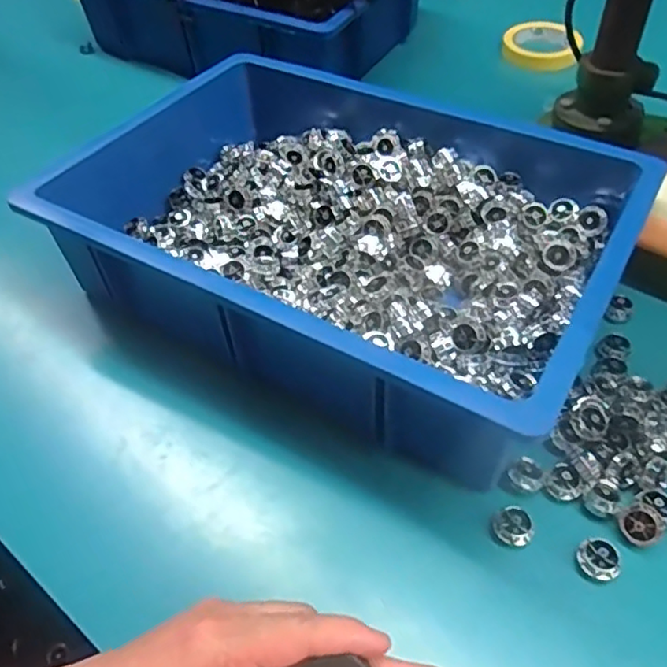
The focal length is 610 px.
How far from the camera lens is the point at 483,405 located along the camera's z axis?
352 mm

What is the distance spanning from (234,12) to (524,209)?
47.0 centimetres

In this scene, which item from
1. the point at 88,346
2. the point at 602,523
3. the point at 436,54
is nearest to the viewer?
the point at 602,523

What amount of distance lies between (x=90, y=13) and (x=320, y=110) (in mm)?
462

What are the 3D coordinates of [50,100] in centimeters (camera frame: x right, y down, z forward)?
(-46.1, -38.0, 99.9)

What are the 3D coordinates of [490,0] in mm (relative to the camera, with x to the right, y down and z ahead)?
(268, -571, 1045)

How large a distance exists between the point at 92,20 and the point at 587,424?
2.878 ft

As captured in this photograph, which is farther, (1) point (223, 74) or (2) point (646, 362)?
(1) point (223, 74)

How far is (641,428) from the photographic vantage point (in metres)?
0.439

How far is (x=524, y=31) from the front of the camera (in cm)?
94.1

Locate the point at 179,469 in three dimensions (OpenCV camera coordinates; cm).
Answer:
(-11.2, 9.9, 44.9)

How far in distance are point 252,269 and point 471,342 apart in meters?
0.204

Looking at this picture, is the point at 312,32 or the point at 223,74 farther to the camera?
the point at 312,32

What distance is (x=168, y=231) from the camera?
23.60 inches

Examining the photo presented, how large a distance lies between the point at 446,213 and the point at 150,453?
0.327m

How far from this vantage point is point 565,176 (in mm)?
575

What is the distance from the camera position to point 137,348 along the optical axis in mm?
530

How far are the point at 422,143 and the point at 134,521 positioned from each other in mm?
419

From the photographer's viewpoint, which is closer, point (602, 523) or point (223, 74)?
point (602, 523)

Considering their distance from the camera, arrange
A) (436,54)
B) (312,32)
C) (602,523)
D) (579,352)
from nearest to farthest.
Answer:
(579,352), (602,523), (312,32), (436,54)

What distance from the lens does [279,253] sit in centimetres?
56.0

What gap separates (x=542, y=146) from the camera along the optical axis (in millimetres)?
578

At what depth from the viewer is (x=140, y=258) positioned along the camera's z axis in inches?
17.71
